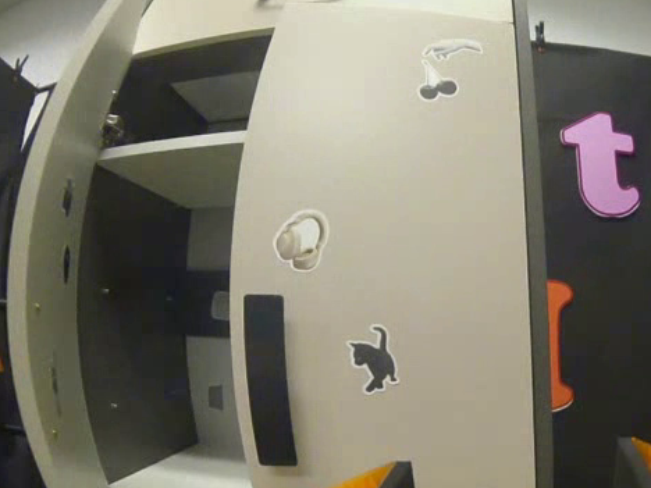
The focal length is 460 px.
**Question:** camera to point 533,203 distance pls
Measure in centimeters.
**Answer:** About 40.3 cm

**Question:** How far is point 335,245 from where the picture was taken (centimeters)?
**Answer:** About 41.9 cm

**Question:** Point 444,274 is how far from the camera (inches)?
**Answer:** About 15.7 in

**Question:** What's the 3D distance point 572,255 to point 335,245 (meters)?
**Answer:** About 0.791 m

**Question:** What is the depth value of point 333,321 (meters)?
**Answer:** About 0.404 m

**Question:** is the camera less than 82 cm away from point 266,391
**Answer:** Yes

